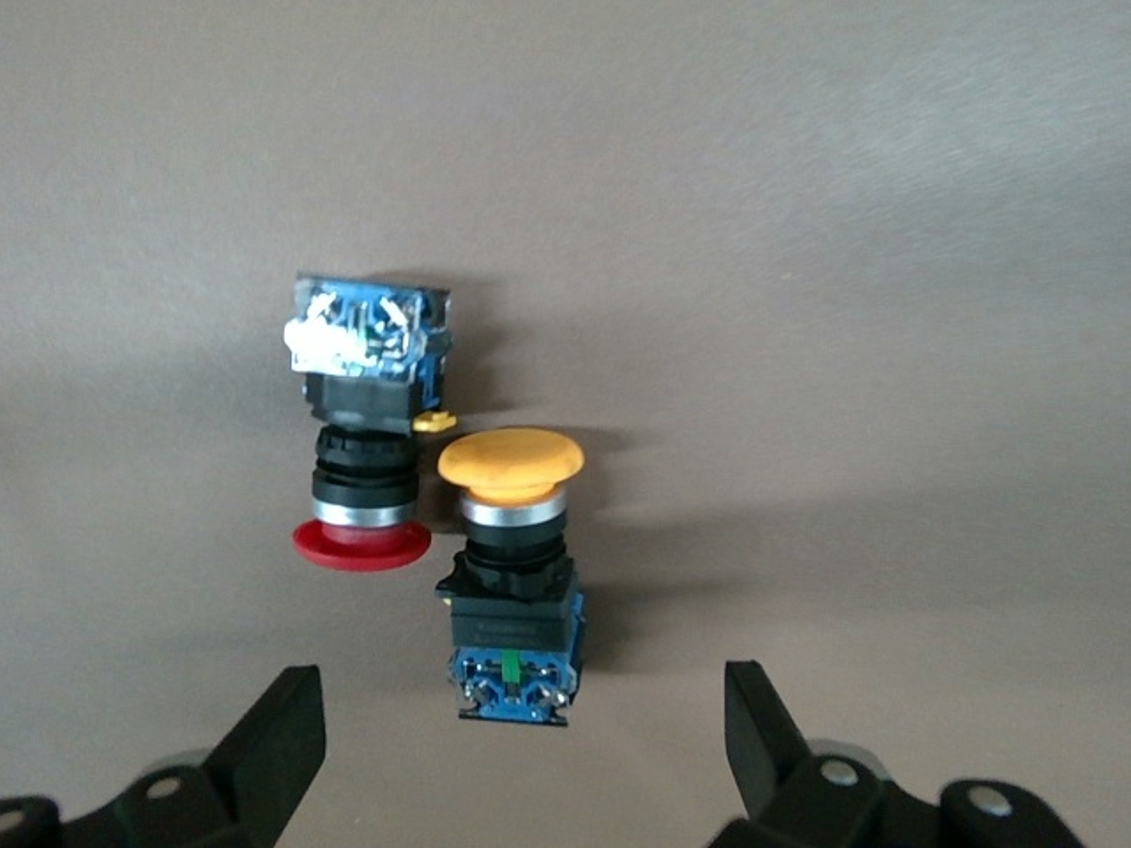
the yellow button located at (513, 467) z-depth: 176 mm
